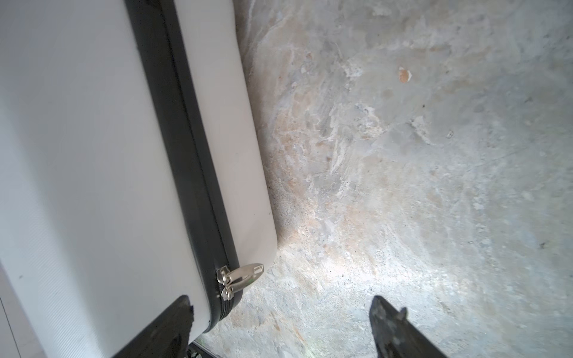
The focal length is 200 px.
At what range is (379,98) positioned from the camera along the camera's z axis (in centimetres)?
17.0

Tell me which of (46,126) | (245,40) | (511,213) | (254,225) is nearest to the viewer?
(46,126)

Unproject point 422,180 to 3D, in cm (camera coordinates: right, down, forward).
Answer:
(12.0, -0.9, 16.4)

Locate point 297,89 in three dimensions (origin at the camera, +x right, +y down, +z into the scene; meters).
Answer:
(0.023, -0.103, 0.214)

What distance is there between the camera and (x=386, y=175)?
0.179 meters

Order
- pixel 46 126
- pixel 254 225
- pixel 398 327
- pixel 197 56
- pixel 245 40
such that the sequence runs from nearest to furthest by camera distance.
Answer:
1. pixel 398 327
2. pixel 46 126
3. pixel 197 56
4. pixel 254 225
5. pixel 245 40

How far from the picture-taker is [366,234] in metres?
0.201

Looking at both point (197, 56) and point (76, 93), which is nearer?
point (76, 93)

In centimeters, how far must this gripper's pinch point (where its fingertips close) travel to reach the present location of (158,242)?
10.0

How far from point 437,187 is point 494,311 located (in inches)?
3.78

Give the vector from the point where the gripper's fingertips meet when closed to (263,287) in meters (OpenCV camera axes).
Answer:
(-0.018, 0.090, 0.225)

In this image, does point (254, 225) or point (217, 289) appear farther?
point (254, 225)

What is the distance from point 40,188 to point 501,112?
277 millimetres

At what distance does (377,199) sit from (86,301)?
0.740ft

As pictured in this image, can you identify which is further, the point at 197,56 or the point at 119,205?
the point at 197,56

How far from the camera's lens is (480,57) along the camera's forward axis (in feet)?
0.431

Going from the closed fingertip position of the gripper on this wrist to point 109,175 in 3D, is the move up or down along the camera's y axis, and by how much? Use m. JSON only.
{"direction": "up", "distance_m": 0.061}

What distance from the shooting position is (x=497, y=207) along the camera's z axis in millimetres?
140

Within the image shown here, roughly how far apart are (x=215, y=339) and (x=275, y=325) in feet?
0.760

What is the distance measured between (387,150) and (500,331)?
6.04 inches

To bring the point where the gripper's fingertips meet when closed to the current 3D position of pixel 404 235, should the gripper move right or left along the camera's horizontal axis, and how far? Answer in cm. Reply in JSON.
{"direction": "right", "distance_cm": 11.7}

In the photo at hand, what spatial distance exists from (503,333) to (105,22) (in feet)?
1.121

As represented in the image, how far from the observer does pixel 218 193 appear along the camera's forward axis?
17.8 cm

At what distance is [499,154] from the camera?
0.135m

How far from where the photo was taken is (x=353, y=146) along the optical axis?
0.629 ft

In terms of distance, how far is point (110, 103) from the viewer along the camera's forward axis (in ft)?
0.412

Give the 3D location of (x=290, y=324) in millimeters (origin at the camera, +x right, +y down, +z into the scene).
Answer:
(22, 182, 297)
